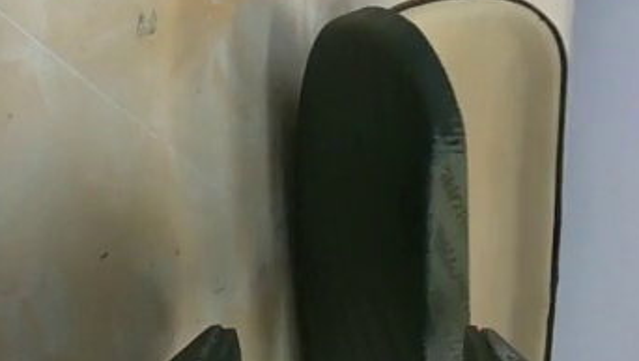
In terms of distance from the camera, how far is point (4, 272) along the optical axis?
114 mm

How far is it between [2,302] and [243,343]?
7.3 centimetres

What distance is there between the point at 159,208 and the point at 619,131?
61.7 centimetres

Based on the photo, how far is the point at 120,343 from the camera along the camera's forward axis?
0.139 meters

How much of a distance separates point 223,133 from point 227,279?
1.20 inches

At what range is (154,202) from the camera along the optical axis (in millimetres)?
146

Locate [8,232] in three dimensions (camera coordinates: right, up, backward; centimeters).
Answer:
(-4.4, -0.8, -11.4)

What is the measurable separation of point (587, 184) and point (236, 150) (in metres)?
0.581

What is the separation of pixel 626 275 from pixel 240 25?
23.01 inches

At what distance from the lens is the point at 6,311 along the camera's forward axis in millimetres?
114

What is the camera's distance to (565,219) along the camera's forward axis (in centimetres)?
69.9

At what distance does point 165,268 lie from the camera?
0.491 feet

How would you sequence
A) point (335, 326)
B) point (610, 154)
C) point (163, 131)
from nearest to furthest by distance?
point (163, 131)
point (335, 326)
point (610, 154)

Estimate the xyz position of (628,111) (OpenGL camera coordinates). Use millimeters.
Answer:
(266, 59, -691)

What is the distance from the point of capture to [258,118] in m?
0.180

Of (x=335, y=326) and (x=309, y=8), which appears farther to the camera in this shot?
(x=309, y=8)

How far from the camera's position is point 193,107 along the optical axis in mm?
156

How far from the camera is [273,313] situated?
19.1cm

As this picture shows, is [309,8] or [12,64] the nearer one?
[12,64]

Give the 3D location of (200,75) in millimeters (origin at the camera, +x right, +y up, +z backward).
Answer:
(-23, 20, -158)

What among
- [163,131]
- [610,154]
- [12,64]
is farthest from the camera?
[610,154]

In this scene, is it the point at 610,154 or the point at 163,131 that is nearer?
the point at 163,131

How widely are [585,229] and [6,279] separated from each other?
0.640m
